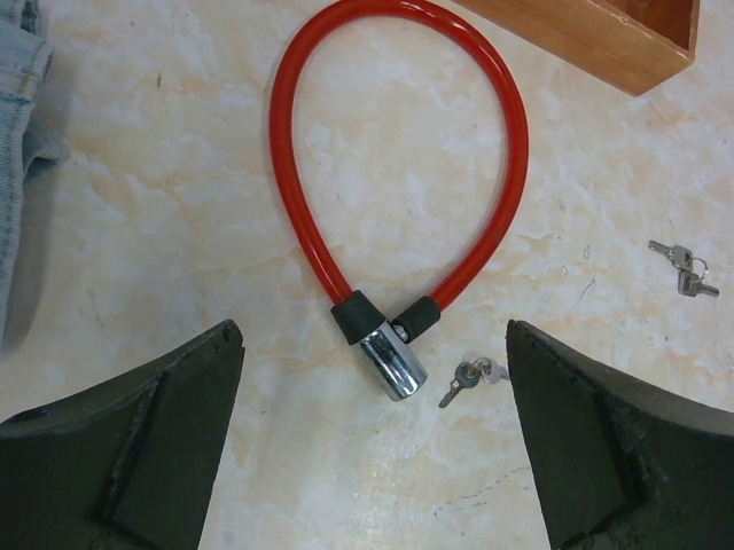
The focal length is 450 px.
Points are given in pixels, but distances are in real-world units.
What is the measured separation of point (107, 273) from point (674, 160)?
409mm

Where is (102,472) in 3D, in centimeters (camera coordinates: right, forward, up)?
(-4.5, 7.4, -3.3)

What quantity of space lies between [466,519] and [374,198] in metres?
0.193

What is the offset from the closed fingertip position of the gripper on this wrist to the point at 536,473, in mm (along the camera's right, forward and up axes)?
(44, -27, -35)

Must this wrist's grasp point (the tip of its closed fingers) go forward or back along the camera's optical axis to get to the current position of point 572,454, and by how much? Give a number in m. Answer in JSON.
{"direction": "back", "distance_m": 0.050}

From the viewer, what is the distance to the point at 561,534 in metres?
0.106

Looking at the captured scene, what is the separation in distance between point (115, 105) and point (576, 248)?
0.968ft

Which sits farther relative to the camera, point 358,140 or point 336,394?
point 358,140

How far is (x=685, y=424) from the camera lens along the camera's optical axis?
0.221 ft

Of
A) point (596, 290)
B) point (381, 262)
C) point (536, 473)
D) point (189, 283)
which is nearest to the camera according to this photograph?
point (536, 473)

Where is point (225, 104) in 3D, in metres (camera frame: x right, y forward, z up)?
(-0.082, 0.248, 0.095)

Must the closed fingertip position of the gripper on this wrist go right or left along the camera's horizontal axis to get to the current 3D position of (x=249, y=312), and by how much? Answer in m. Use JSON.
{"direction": "left", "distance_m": 0.066}

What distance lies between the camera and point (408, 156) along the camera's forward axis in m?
0.280

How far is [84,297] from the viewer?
212mm

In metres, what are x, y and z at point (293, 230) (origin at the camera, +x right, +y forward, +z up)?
(-0.044, 0.249, 0.025)

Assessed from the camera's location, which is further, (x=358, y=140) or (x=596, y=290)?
(x=596, y=290)

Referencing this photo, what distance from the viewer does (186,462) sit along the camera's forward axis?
10.6cm

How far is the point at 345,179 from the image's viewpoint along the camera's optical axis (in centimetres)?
26.4

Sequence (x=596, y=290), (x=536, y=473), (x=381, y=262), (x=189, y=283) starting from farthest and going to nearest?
(x=596, y=290)
(x=381, y=262)
(x=189, y=283)
(x=536, y=473)

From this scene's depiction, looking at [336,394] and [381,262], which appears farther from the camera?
[381,262]

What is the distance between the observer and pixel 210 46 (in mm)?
251

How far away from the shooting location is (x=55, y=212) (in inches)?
8.40

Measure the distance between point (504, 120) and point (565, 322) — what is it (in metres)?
0.144

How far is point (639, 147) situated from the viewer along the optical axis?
34.7 cm

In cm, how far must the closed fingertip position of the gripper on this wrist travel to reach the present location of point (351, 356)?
10.3

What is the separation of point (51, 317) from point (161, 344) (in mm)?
49

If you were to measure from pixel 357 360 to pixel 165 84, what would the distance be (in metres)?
0.183
